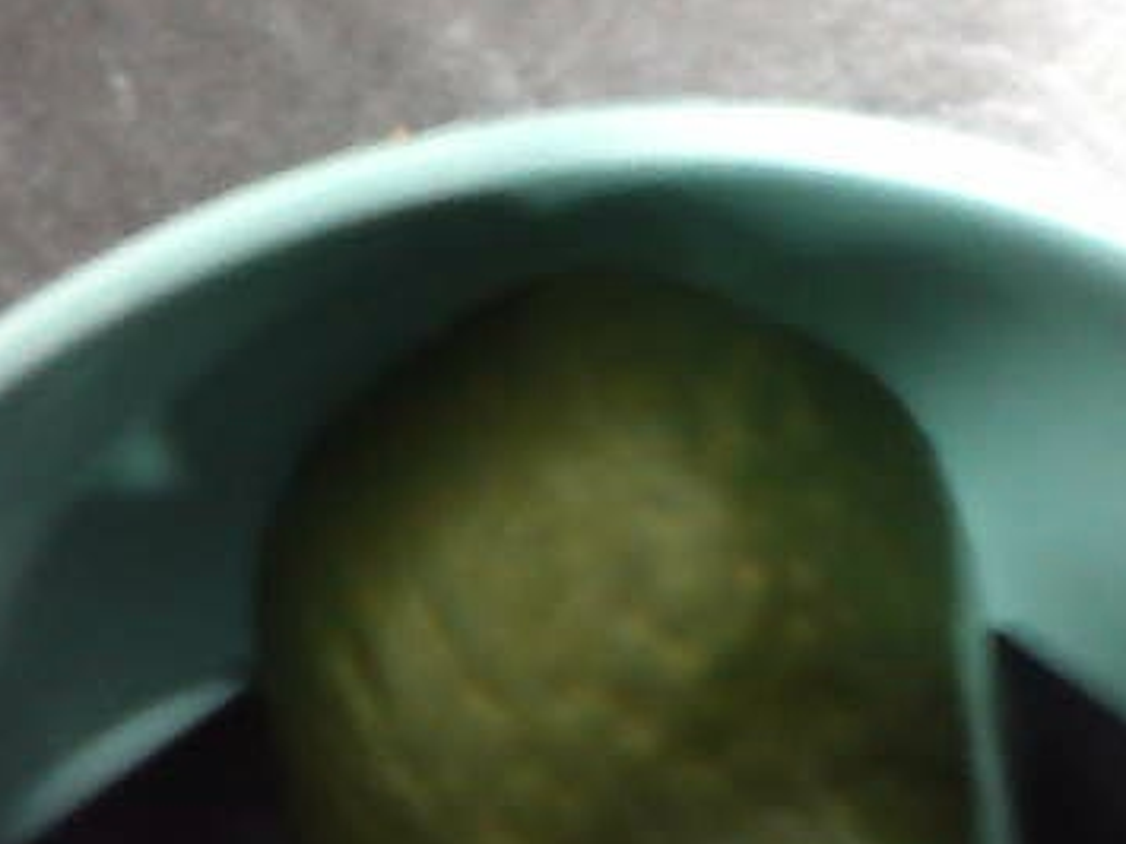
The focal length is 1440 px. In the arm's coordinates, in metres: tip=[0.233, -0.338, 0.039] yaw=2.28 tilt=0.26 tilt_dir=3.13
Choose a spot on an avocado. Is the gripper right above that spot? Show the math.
Avocado: pixel (626, 674)
Spot straight below the gripper: (666, 671)
Error right in the image ≈ -0.008 m
Error up in the image ≈ 0.014 m
Image right, in the arm's axes = (cos(yaw), sin(yaw)) = (cos(2.28), sin(2.28)) = (-0.651, 0.759)
Image up, in the arm's axes = (-sin(yaw), cos(yaw)) = (-0.759, -0.651)
Move = error right × image right + error up × image up = -0.008 × (-0.651, 0.759) + 0.014 × (-0.759, -0.651) = (-0.005, -0.015) m
New position = tip + move = (0.233, -0.338) + (-0.005, -0.015) = (0.228, -0.353) m
Distance to move = √((-0.005)² + (-0.015)²) = 0.016 m
Lined up (within 0.02 m)? 0.016 < 0.02, so yes
